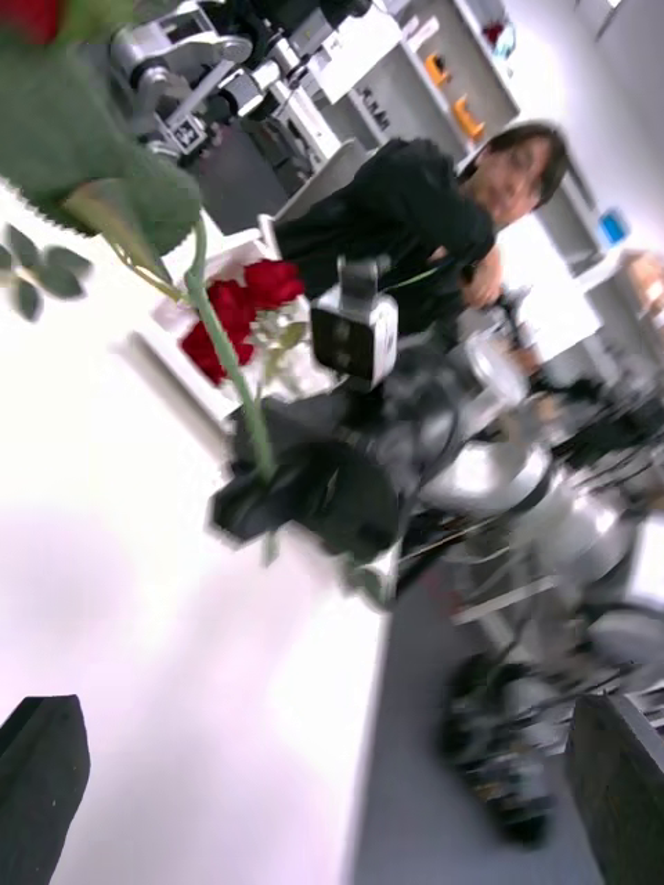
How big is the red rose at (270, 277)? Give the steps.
True size ≈ 6.6 cm
Opposite edges: (264, 261), (282, 306)
Size in the image = √((282 − 264)² + (306 − 261)²) = 48 px
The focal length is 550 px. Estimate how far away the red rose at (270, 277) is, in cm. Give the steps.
Distance from the camera = focal length × true size / size in the image = 550 × 6.6 / 48 = 75.6 cm
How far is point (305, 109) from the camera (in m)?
2.964
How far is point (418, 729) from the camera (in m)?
2.055
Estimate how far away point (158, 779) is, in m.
0.385
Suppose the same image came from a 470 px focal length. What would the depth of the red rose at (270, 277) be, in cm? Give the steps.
Distance from the camera = focal length × true size / size in the image = 470 × 6.6 / 48 = 64.6 cm
